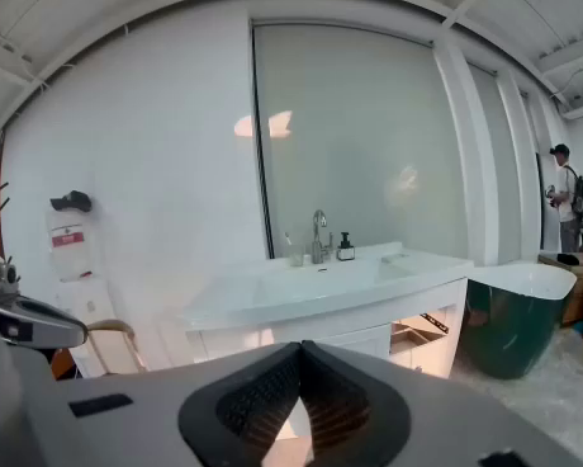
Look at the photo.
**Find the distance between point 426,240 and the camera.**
1181 mm

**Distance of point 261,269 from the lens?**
920 mm

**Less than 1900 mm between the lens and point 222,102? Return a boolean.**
True

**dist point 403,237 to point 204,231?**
1217 mm

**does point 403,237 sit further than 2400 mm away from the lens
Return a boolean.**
False

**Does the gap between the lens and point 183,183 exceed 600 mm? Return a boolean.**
True

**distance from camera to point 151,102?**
893 mm

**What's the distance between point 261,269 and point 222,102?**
924 mm

